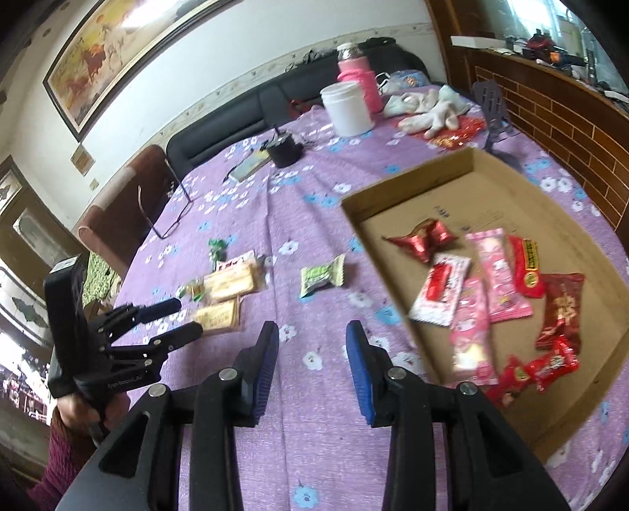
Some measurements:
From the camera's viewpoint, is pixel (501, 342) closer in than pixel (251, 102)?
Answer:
yep
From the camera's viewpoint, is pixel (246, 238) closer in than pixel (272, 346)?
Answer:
nope
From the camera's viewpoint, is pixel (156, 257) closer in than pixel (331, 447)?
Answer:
nope
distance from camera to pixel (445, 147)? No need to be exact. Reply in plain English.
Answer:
I'd say 31 cm.
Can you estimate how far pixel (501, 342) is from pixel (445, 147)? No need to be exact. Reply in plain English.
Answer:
The distance is about 31 cm.
